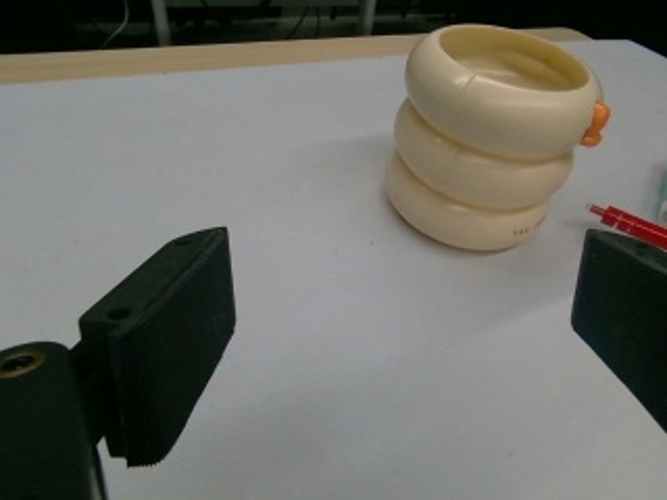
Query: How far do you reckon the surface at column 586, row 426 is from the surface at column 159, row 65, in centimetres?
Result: Best guess: 42.8cm.
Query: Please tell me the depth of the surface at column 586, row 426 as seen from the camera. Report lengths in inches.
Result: 7.4in from the camera.
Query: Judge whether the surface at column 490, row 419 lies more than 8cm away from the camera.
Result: Yes.
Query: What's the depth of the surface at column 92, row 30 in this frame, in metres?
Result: Close to 1.670m.
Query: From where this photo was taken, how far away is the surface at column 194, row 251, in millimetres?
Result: Looks like 90mm.
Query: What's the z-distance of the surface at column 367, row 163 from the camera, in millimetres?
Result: Its depth is about 313mm.
